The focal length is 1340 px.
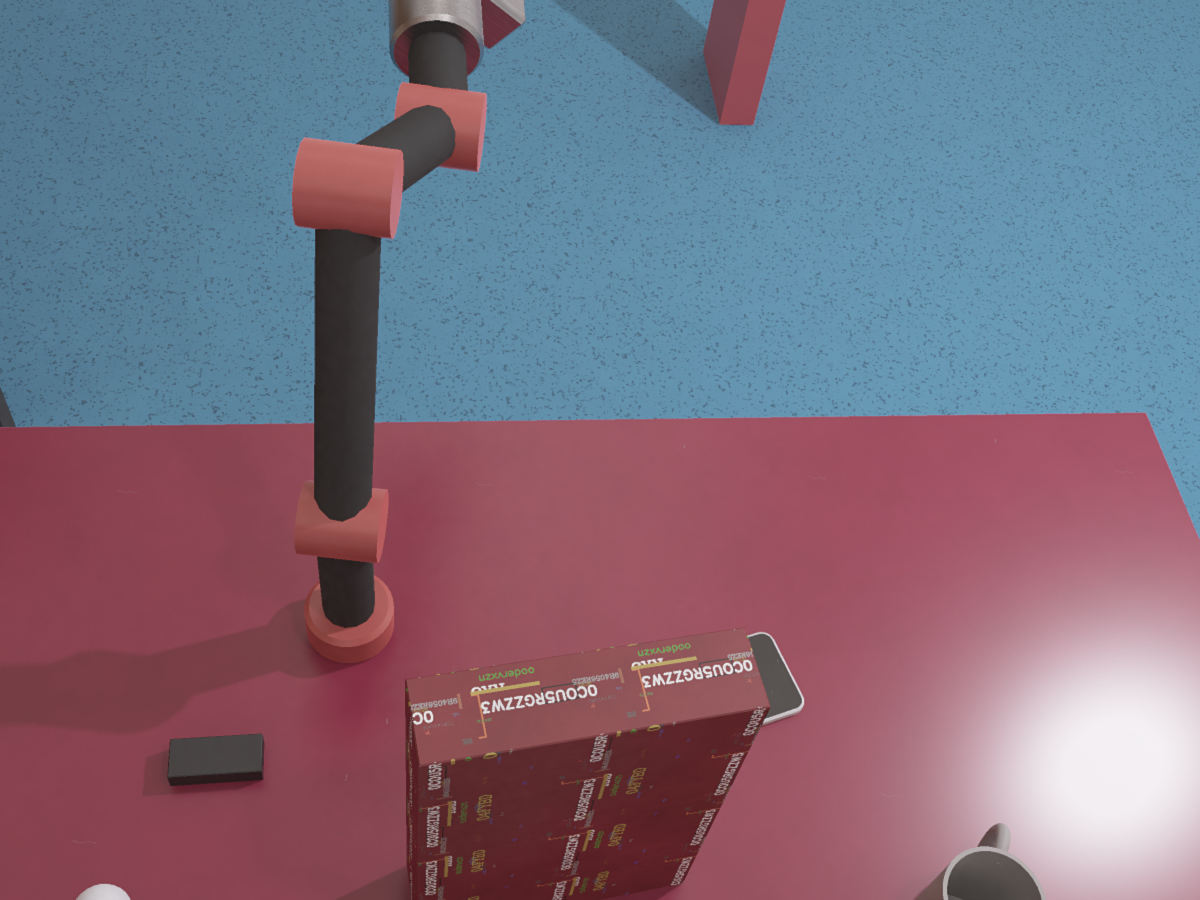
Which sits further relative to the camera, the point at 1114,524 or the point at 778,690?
the point at 1114,524

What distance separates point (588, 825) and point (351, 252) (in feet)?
1.243

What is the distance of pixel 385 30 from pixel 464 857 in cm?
202.6

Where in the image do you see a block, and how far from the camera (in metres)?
(216, 759), 0.975 metres

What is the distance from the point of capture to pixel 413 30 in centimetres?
92.5

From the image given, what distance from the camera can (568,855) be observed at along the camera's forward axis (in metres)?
0.867

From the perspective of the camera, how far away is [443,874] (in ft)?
2.761

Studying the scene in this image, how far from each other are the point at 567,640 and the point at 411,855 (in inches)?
10.03

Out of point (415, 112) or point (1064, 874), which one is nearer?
point (415, 112)

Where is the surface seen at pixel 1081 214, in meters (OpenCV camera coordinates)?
(0.881, -0.431, 2.447)

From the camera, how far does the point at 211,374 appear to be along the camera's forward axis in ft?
6.595

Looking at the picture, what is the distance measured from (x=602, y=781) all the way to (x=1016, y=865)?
1.090ft

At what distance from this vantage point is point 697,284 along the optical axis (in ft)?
7.329

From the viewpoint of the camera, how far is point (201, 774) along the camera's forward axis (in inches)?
38.09

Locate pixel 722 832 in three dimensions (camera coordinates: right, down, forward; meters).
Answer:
(0.092, 0.287, 1.005)

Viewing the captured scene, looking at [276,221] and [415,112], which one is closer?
[415,112]

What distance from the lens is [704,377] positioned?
2.116 m

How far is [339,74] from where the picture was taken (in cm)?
244.2
